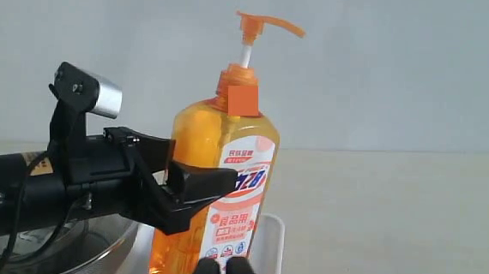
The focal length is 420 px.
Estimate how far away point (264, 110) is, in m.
0.720
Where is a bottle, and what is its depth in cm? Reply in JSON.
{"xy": [223, 131], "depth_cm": 32.6}
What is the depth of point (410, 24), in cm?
59.8
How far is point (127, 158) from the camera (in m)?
0.313
